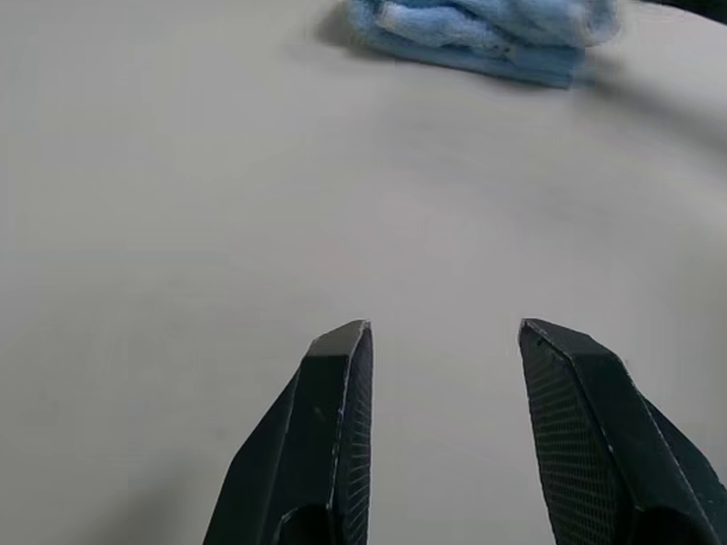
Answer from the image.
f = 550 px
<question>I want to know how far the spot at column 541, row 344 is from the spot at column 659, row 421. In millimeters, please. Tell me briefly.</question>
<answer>Estimated: 24 mm.</answer>
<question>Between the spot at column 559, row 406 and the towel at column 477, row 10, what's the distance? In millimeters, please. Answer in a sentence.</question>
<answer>My estimate is 319 mm.</answer>
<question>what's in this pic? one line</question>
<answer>An open black gripper over a white surface, with a folded blue towel toward the top.</answer>
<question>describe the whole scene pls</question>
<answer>A folded light blue towel sits on a plain white surface near the top of the view. Two black gripper fingers with textured inner pads come in from the bottom, open with nothing between them. A bit of something dark shows in the top right corner.</answer>
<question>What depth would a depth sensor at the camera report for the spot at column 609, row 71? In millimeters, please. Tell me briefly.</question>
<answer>379 mm, roughly.</answer>
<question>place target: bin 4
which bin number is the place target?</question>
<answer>The place target is bin 4.</answer>
